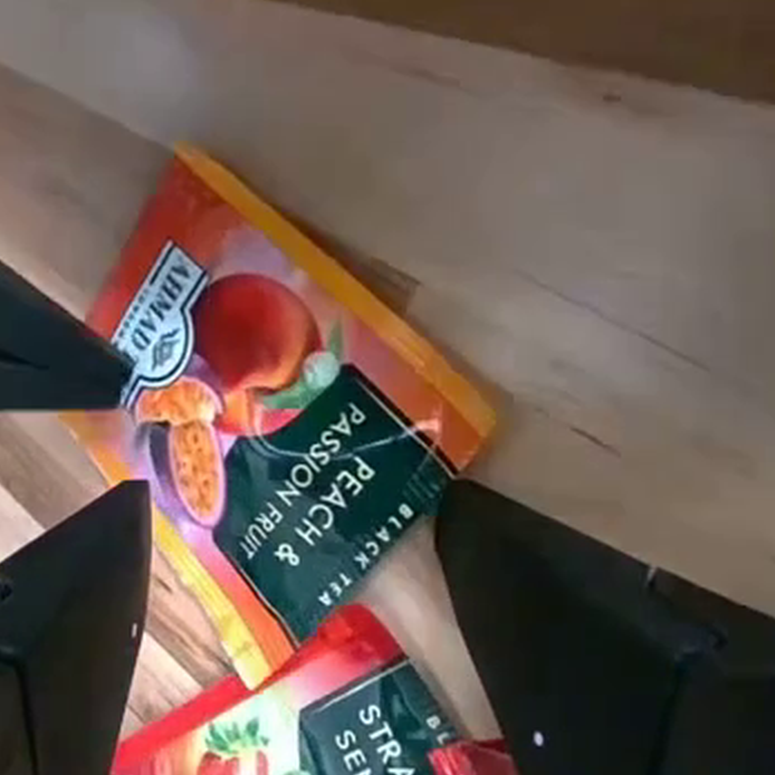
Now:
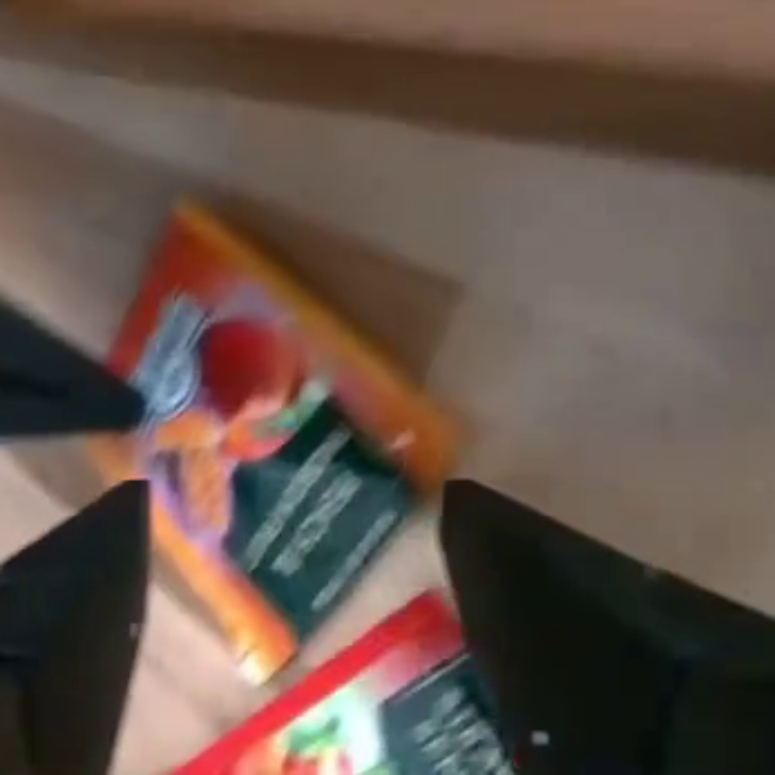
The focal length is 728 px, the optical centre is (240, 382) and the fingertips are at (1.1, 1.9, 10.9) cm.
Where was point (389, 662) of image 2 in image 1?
[316, 670]
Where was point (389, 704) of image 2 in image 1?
[311, 711]
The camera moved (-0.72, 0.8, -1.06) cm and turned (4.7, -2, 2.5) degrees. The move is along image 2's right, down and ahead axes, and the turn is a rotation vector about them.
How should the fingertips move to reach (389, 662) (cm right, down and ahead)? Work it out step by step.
In image 1: (316, 670)
Lens distortion: small
Corrected for the turn = (316, 670) rotated by (-4.7, 2, -2.5) degrees = (359, 739)
Parallax in y = 739 - 662 = 77 px
Pixels from centre = 739 - 382 = 357 px
Depth = (focal length * move down - pixels from centre * move ahead) / parallax = (728 * 0.8 - 357 * (-1.06)) / 77 = (582.4 - (-378.42)) / 77 = 960.82 / 77 = 12.5 cm
Right of the camera = (x - centre x) * depth / focal length = (389 - 240) * 12.5 / 728 = 2.6 cm
Down from the camera = (y - centre y) * depth / focal length = (662 - 382) * 12.5 / 728 = 4.8 cm
Offset = (right, down, depth) - fingertips = (2.6, 4.8, 12.5) - (1.1, 1.9, 10.9) = (1.5, 2.9, 1.6) cm
Between the fingers? no
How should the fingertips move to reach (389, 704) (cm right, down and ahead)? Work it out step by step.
In image 1: (311, 711)
Lens distortion: small
Corrected for the turn = (311, 711) rotated by (-4.7, 2, -2.5) degrees = (357, 783)
Parallax in y = 783 - 704 = 79 px
Pixels from centre = 783 - 382 = 401 px
Depth = (focal length * move down - pixels from centre * move ahead) / parallax = (728 * 0.8 - 401 * (-1.06)) / 79 = (582.4 - (-425.06)) / 79 = 1007.46 / 79 = 12.8 cm
Right of the camera = (x - centre x) * depth / focal length = (389 - 240) * 12.8 / 728 = 2.6 cm
Down from the camera = (y - centre y) * depth / focal length = (704 - 382) * 12.8 / 728 = 5.7 cm
Offset = (right, down, depth) - fingertips = (2.6, 5.7, 12.8) - (1.1, 1.9, 10.9) = (1.5, 3.8, 1.9) cm
Between the fingers? no
